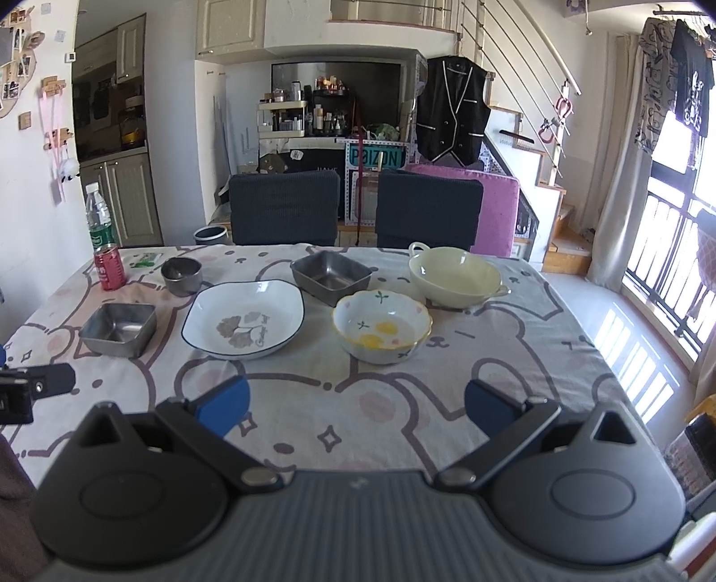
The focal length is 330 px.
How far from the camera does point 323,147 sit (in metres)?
2.07

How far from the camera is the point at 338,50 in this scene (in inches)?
69.19

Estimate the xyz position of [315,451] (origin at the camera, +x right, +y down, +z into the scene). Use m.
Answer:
(-0.047, 0.161, 0.339)

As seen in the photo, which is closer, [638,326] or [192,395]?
[192,395]

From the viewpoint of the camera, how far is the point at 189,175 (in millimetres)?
2053

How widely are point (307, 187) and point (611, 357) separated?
1991mm

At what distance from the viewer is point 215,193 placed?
241.5cm

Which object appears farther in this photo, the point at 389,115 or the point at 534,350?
the point at 389,115

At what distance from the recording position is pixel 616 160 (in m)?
2.06

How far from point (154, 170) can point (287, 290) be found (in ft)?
7.37

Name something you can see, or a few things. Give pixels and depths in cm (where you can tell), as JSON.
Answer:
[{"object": "flowered white bowl", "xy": [382, 331], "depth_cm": 51.3}, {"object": "cream two-handled bowl", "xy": [454, 276], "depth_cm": 65.0}, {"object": "white square plate", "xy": [244, 318], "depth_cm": 52.8}, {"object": "small round steel bowl", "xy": [181, 276]}, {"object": "square steel tray", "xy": [118, 329], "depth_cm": 47.5}]

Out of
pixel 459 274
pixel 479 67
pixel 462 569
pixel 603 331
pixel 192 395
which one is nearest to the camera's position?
pixel 462 569

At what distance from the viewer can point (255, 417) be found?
0.37 metres

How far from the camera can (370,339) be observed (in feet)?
1.63

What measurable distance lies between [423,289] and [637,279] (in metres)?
2.85

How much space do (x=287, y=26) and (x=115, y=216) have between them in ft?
6.60

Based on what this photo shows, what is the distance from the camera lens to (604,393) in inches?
15.69

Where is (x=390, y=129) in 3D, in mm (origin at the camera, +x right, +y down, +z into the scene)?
(229, -1233, 2098)
